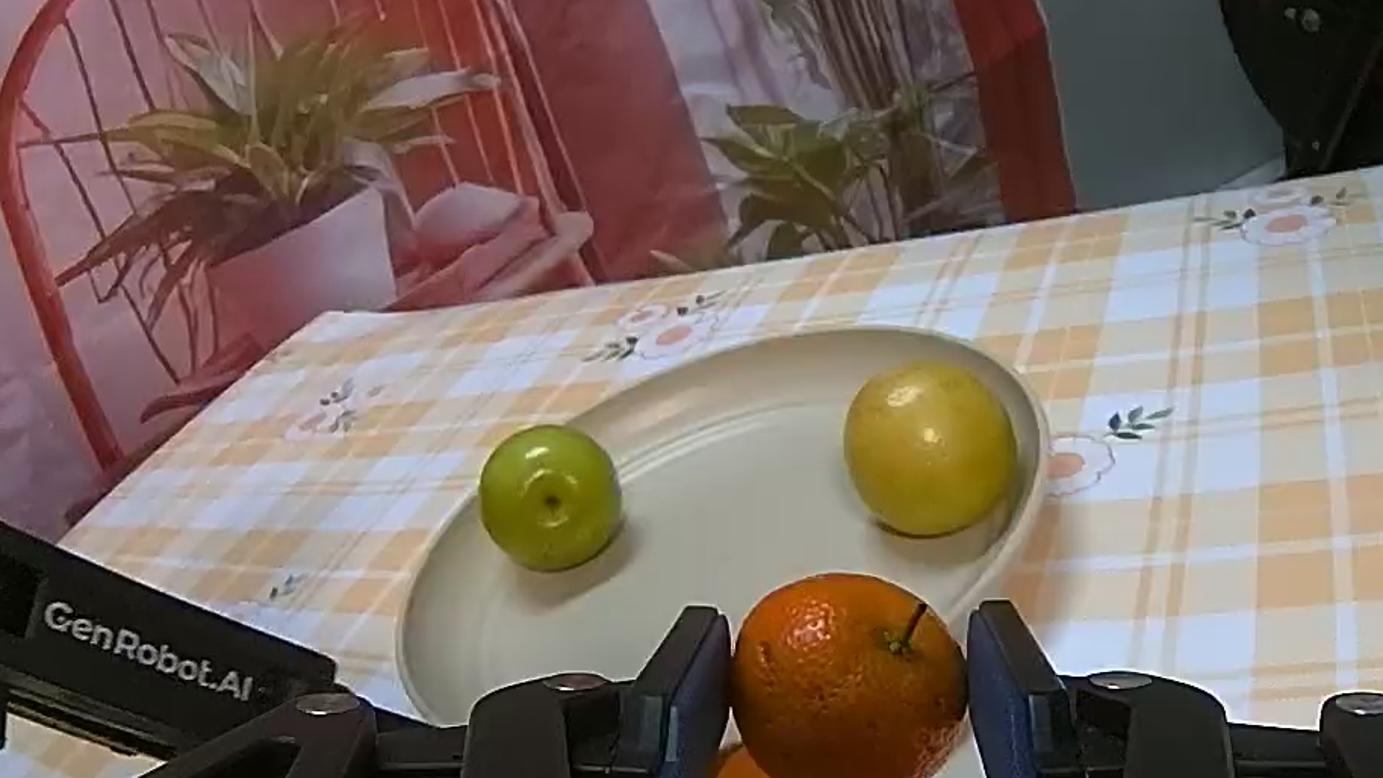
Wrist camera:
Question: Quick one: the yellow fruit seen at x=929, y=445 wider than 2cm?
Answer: yes

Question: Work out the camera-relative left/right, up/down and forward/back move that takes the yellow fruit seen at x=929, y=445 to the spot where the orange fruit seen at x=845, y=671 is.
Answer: left 2.2cm, down 1.6cm, back 16.0cm

